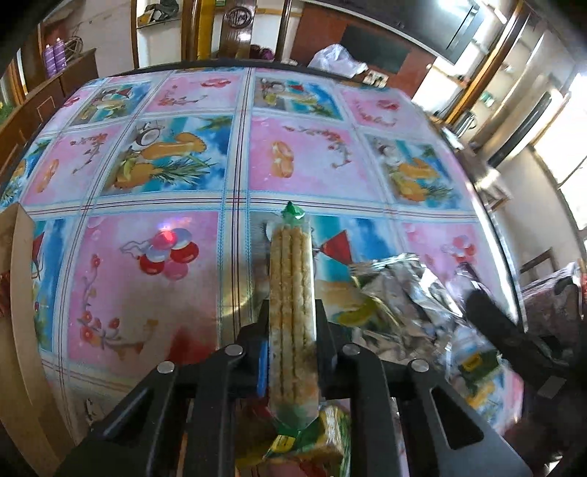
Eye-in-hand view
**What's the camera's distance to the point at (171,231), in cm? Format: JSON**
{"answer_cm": 15.3}

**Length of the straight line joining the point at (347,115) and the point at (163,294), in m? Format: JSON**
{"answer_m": 0.322}

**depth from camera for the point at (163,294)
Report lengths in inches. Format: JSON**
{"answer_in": 5.2}

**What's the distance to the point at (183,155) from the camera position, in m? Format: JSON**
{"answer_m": 0.189}

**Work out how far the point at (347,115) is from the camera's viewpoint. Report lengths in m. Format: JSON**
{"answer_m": 0.287}

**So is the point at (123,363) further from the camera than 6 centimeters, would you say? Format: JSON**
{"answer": true}

